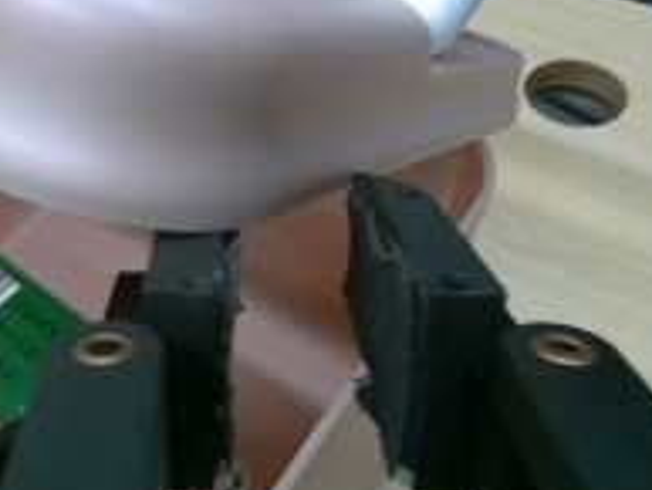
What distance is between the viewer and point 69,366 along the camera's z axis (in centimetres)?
6.6

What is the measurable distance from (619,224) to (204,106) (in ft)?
0.976

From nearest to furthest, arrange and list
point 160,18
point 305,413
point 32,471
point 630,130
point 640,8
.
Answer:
1. point 32,471
2. point 160,18
3. point 305,413
4. point 630,130
5. point 640,8

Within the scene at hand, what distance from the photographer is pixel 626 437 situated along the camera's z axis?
0.207 feet

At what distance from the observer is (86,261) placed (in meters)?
0.337

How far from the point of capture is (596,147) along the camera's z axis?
1.214ft

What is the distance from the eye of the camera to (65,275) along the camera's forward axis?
333 mm

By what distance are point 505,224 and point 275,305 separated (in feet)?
0.362

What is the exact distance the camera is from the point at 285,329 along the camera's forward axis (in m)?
0.315

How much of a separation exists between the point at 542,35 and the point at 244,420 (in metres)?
0.270

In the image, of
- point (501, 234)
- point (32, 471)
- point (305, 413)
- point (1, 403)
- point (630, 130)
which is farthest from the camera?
point (630, 130)

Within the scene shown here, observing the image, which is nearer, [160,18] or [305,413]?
[160,18]

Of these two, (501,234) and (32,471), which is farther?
(501,234)

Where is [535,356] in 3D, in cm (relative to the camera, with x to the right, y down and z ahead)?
(1.9, 1.0, 7.3)

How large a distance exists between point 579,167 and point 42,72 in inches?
12.67

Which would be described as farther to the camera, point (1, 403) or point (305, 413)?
point (305, 413)

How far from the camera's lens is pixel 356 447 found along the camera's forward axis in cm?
20.3

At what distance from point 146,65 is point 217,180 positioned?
0.016 m

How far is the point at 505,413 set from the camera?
0.072 m

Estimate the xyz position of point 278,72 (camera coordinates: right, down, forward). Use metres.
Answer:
(-0.006, -0.020, 0.085)

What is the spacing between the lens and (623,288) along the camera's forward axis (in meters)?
0.325

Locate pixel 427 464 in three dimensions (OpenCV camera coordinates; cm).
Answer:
(1.0, 2.3, 8.3)

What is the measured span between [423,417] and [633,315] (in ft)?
0.858
